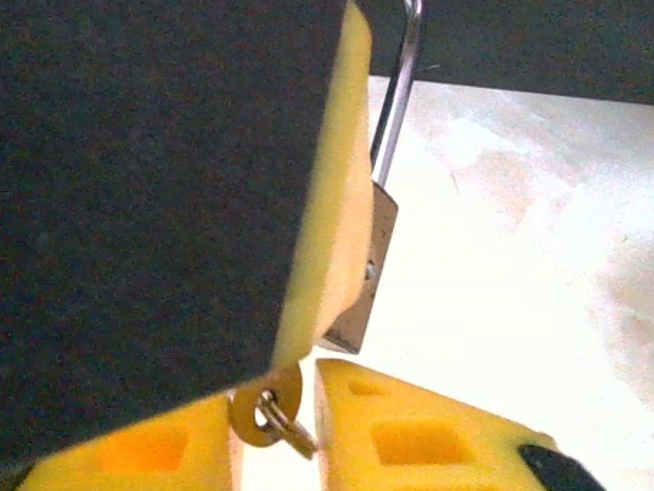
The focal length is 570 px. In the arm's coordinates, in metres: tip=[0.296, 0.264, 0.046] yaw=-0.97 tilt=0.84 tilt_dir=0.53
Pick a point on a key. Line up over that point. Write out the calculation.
Key: pixel (261, 409)
Going straight down, the gripper lands at: (282, 384)
Error right in the image: about -0.004 m
Error up in the image: about -0.004 m
Image right, in the arm's axes = (cos(yaw), sin(yaw)) = (cos(-0.97), sin(-0.97)) = (0.565, -0.825)
Image up, in the arm's axes = (-sin(yaw), cos(yaw)) = (0.825, 0.565)
Move = error right * image right + error up * image up = -0.004 * (0.565, -0.825) + (-0.004) * (0.825, 0.565) = (-0.006, 0.001) m
New position = tip + move = (0.296, 0.264) + (-0.006, 0.001) = (0.290, 0.265) m
Distance to move = sqrt((-0.006)^2 + 0.001^2) = 0.006 m
Lined up already (within 0.02 m)? 0.006 < 0.02, so yes
